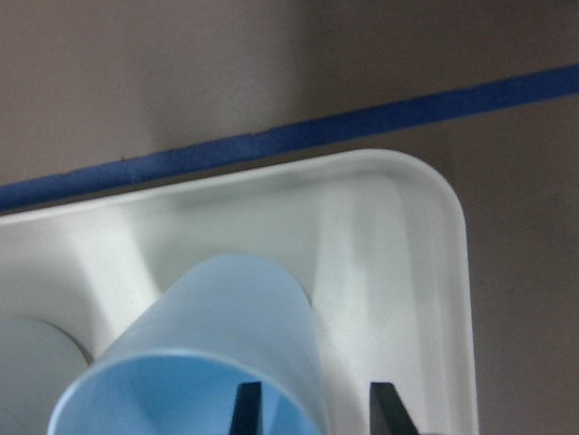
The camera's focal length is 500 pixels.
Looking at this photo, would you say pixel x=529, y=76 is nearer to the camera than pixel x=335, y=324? yes
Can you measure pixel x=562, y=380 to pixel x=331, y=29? about 7 in
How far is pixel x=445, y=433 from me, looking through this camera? about 9 in
